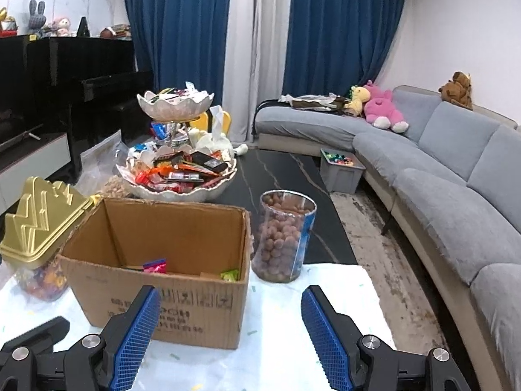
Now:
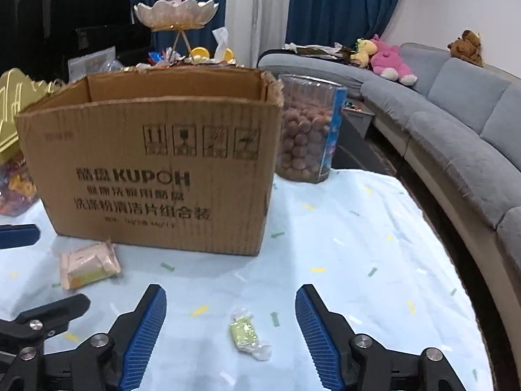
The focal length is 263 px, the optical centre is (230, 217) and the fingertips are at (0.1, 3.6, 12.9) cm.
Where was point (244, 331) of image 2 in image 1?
out of view
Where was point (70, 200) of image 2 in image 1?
[104, 311]
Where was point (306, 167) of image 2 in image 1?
[279, 272]
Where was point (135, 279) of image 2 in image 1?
[152, 365]
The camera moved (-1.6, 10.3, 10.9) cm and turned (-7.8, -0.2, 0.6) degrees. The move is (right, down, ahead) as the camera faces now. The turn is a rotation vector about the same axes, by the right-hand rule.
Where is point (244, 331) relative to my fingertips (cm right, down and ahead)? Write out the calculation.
Same point in image 1: out of view, so can't triangulate
Estimated depth ≈ 19.1 cm
Right of the camera ≈ 1.0 cm
Down from the camera ≈ 8.8 cm
Offset = (right, down, depth) − fingertips = (1.0, 8.8, 19.1) − (0.1, 3.6, 12.9) = (0.9, 5.2, 6.2) cm
If I closed now, would that point be between the fingertips? no
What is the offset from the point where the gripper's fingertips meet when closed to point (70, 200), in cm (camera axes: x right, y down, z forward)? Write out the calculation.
Same point in image 1: (104, 311)
Lens distortion: too large to triangulate
Estimated depth ≈ 22.1 cm
Right of the camera ≈ -15.6 cm
Down from the camera ≈ -1.6 cm
Offset = (right, down, depth) − fingertips = (-15.6, -1.6, 22.1) − (0.1, 3.6, 12.9) = (-15.7, -5.2, 9.2) cm
If I closed now, would that point be between the fingertips? no
